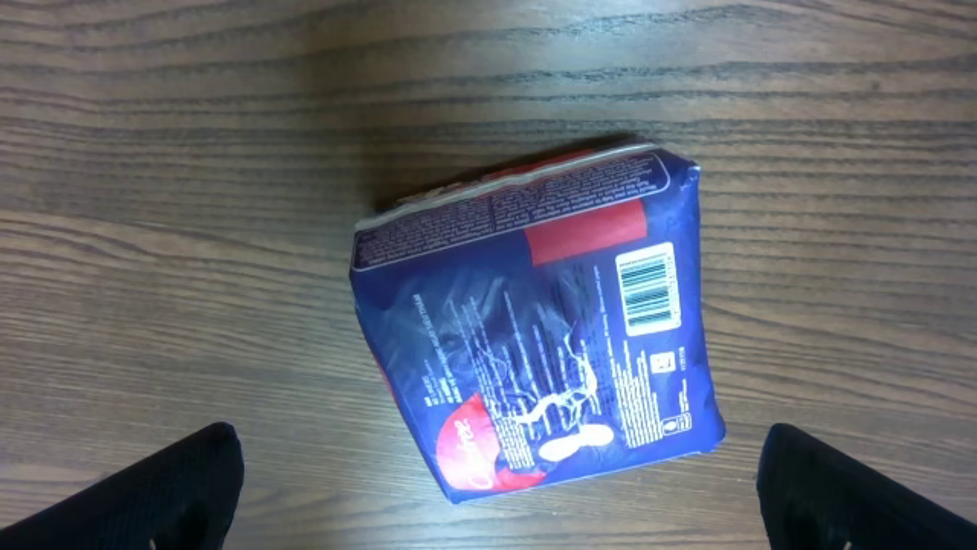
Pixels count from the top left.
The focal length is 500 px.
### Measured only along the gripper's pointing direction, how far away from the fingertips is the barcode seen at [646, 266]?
7.4 cm

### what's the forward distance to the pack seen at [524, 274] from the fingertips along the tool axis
7.3 cm

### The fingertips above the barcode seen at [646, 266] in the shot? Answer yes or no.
no

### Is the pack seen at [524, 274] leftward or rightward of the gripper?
right

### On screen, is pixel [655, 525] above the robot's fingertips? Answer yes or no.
no

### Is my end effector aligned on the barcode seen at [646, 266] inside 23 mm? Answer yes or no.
no

